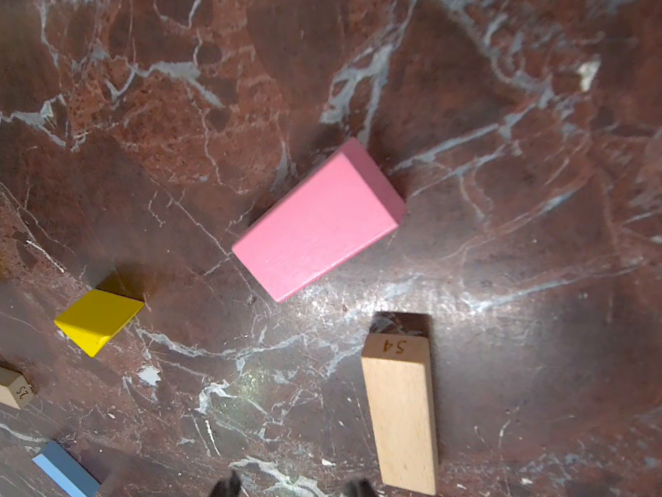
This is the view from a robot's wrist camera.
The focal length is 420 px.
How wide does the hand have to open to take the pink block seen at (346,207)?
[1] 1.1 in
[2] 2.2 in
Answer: 1
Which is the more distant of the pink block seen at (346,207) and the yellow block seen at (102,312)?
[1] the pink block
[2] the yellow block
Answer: 2
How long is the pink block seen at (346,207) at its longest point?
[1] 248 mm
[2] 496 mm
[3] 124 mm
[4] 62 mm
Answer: 4
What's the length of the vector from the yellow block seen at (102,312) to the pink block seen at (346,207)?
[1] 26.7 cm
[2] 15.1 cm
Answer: 2
